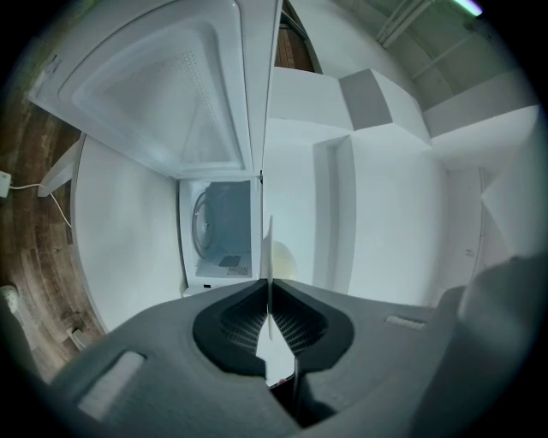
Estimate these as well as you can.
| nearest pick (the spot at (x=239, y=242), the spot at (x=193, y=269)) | The spot at (x=193, y=269) |
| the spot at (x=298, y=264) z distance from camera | 0.732 m |
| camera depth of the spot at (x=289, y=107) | 0.490 m |
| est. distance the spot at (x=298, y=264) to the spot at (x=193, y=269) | 0.572 m |
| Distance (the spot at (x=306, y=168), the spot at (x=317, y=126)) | 0.243 m |
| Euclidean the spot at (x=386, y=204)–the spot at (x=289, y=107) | 0.745 m |
